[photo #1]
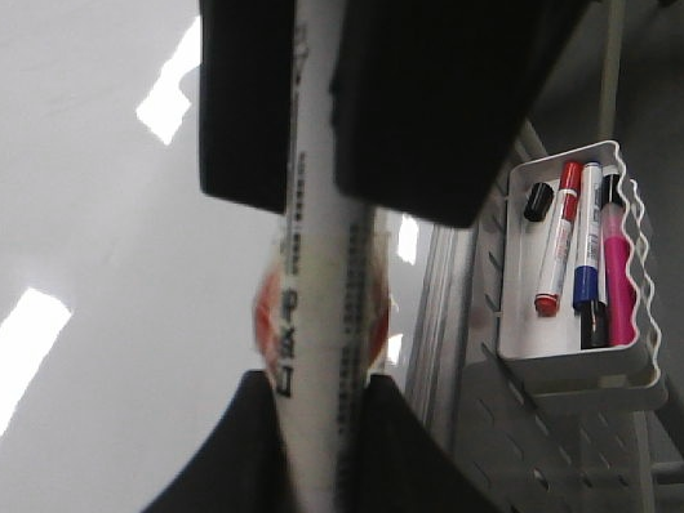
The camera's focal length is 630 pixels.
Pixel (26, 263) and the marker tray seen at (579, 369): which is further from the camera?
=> The marker tray seen at (579, 369)
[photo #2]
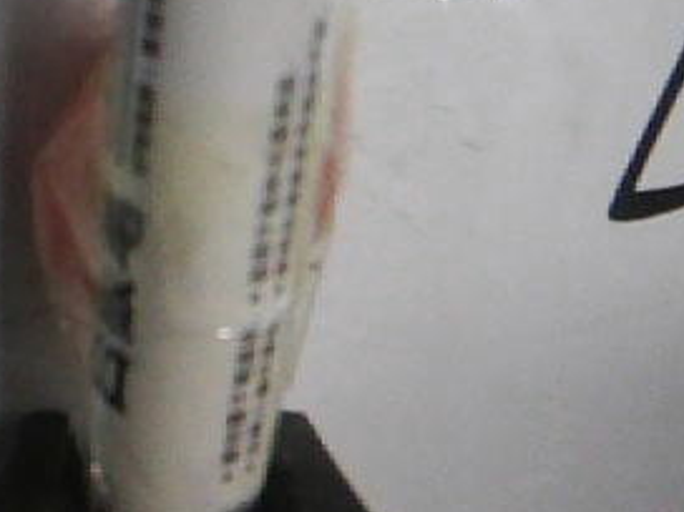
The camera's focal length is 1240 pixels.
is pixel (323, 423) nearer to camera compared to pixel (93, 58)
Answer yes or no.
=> No
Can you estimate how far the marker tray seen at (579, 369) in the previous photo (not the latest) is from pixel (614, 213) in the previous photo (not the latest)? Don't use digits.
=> One hundred thirty-six millimetres
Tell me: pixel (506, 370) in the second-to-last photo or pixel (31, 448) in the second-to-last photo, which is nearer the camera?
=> Pixel (31, 448) in the second-to-last photo
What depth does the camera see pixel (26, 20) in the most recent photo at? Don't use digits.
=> One hundred six millimetres
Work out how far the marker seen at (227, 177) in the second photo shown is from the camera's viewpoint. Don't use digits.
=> Eighty-nine millimetres
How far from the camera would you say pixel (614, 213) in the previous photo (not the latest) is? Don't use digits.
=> Four hundred ninety-three millimetres
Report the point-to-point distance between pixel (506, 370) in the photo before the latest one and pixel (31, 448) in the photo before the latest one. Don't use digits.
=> Three hundred twenty-eight millimetres
